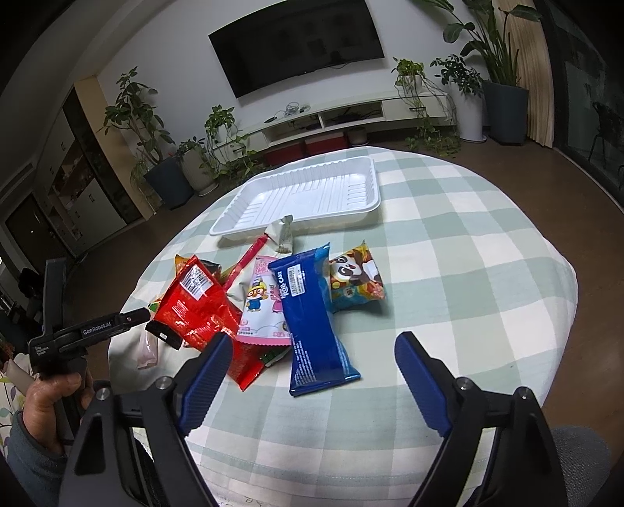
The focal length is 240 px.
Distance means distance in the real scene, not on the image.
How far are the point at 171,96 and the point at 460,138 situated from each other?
269.1 cm

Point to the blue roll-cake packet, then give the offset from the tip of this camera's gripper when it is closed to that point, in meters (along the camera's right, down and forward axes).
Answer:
(308, 311), offset (-0.004, -0.007, 0.040)

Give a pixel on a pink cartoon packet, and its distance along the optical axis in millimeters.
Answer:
(261,304), 197 millimeters

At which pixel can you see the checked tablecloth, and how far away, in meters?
(448, 249), 0.234 meters

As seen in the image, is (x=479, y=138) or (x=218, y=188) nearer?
(x=479, y=138)

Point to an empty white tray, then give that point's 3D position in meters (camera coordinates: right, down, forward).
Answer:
[304,195], at (-0.015, -0.137, 0.422)

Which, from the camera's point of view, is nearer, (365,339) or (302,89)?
(365,339)

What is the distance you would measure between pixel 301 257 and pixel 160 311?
143mm

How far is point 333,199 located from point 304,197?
0.061 metres

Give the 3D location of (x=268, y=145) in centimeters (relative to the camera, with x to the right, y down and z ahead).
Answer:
(-37.1, -104.3, 178.8)

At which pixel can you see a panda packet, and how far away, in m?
(354,280), 0.199 m

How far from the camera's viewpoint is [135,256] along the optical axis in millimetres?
1802

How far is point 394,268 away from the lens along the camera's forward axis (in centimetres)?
24.2

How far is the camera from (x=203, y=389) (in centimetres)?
7.6

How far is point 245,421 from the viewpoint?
0.173 meters

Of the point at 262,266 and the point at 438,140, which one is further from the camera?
the point at 438,140

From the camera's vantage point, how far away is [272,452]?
0.482ft

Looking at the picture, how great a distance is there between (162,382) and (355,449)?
0.462 feet

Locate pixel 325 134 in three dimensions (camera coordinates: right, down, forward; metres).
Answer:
(0.102, -1.128, 1.758)

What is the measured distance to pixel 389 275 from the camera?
0.782 feet

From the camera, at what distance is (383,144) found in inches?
66.22

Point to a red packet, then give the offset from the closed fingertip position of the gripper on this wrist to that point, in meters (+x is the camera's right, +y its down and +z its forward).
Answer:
(195, 304), offset (-0.102, -0.008, 0.057)

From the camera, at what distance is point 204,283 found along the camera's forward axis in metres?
0.194
